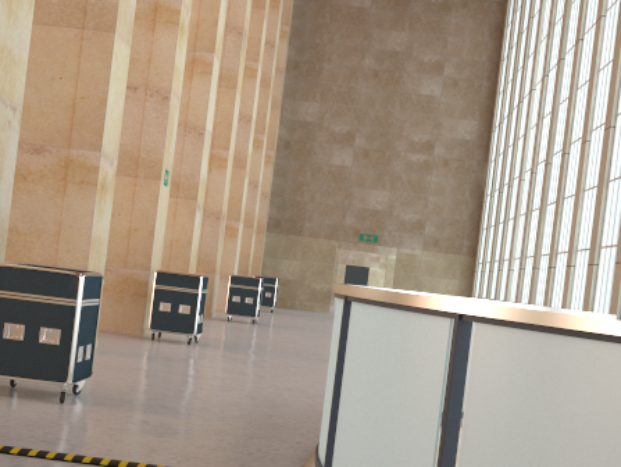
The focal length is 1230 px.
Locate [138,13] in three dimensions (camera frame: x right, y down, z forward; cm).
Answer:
(-390, -497, 2805)

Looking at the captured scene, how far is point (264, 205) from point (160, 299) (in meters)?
34.5

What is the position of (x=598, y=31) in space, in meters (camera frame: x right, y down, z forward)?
(8.06, -5.65, 34.85)

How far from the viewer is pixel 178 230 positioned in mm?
34427

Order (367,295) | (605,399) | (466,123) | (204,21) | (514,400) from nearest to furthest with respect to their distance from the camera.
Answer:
(605,399)
(514,400)
(367,295)
(204,21)
(466,123)

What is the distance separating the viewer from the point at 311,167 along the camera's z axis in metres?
62.0

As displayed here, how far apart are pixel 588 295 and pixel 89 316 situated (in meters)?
19.3

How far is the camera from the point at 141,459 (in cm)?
1091

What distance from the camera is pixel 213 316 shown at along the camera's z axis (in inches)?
1641

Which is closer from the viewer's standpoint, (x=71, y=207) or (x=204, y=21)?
(x=71, y=207)

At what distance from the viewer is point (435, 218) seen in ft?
202

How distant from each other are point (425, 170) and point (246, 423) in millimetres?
48223

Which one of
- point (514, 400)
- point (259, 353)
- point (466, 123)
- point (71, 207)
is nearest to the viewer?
point (514, 400)

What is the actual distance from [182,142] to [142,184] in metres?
6.83

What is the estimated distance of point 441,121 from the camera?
61908 millimetres

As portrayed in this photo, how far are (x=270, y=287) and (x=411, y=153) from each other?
12.8 m

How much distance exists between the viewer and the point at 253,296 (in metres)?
39.9

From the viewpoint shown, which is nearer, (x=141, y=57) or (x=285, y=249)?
(x=141, y=57)

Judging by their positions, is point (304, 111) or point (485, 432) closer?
point (485, 432)

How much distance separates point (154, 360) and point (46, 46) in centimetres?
577

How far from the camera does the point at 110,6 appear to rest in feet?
70.1

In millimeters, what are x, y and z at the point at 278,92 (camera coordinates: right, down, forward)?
(-1582, -6936, 61025)

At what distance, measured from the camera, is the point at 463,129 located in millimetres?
61849
